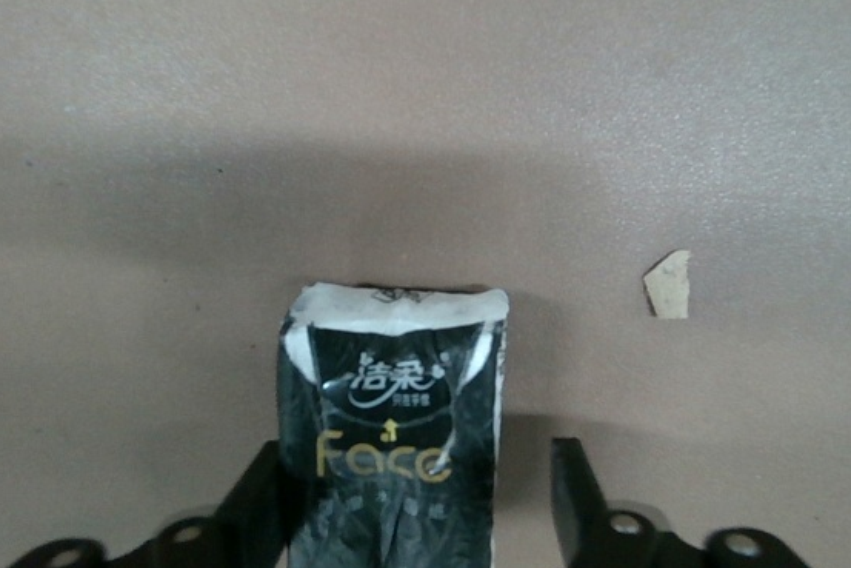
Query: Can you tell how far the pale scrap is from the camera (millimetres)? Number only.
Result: 156
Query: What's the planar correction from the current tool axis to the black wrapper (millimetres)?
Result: left: 4 / up: 21
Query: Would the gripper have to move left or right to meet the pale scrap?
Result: right
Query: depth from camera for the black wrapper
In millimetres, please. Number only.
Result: 128
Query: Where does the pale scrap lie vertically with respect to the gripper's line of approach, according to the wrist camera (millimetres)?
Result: up: 50
